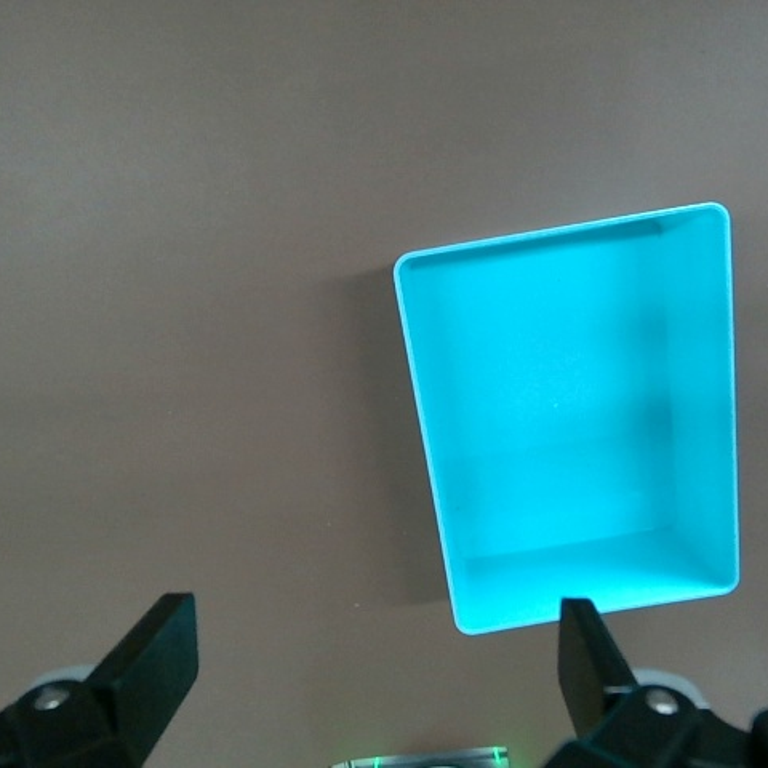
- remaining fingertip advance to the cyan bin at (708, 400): 32.9cm
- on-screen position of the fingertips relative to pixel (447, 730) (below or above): above
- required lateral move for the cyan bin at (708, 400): right
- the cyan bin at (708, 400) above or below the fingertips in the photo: above
